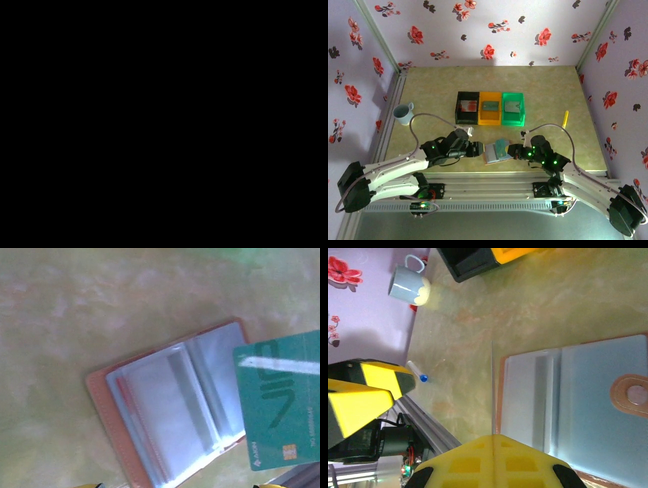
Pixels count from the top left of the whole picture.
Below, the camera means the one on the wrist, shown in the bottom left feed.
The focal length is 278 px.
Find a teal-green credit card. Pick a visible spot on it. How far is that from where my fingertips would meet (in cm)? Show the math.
Where the fingertips would meet: pixel (179, 480), depth: about 9.5 cm
Teal-green credit card: pixel (285, 397), depth: about 16.8 cm
Ahead = object depth - fingertip depth = 16.8 - 9.5 = 7.3 cm
Right of the fingertips: about 6.5 cm
Down from the fingertips: about -2.7 cm
Straight-line distance = sqrt(ahead^2 + right^2 + down^2) = sqrt(7.3^2 + 6.5^2 + (-2.7)^2) = 10.1 cm
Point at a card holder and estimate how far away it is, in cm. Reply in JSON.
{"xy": [162, 419], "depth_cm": 20.2}
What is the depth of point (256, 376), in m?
0.168
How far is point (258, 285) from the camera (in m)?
0.289
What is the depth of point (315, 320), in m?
0.344
